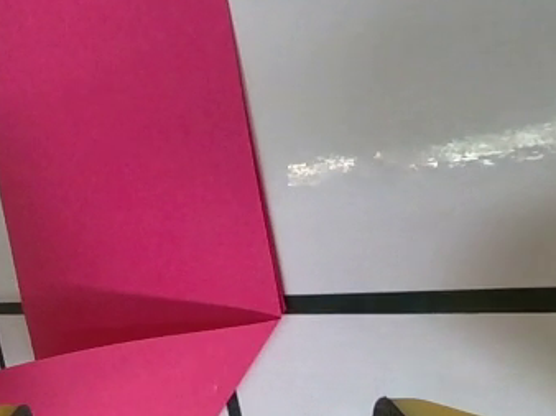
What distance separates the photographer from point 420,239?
0.114 meters

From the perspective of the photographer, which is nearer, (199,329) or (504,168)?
(504,168)

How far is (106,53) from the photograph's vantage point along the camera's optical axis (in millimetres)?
149

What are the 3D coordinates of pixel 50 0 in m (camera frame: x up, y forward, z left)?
(0.053, 0.157, 0.057)

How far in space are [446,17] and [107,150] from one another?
8.6 cm

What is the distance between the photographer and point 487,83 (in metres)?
0.103

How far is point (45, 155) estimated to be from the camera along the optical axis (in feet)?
0.558

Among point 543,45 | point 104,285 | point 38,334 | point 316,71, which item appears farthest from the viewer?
point 38,334

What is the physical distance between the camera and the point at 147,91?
0.144 metres

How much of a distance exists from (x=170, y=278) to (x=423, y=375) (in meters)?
0.061

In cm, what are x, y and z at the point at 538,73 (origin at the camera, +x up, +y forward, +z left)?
(1.9, 9.9, -3.7)

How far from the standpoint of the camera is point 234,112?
0.131 m

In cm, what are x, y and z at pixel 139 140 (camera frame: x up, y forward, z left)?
(1.6, 14.8, 3.2)

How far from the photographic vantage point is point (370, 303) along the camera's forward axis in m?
0.122

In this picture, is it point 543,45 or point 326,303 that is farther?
point 326,303

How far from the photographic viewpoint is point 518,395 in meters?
0.110

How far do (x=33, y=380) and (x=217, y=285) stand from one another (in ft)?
0.234

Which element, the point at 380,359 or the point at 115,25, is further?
the point at 115,25

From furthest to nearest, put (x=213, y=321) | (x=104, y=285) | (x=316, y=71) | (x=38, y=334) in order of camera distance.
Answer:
(x=38, y=334) > (x=104, y=285) > (x=213, y=321) > (x=316, y=71)

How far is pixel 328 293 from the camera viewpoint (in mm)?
127

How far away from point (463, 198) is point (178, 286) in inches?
2.74

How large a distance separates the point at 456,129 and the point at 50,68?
0.105 meters

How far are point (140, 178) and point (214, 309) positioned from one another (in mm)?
35
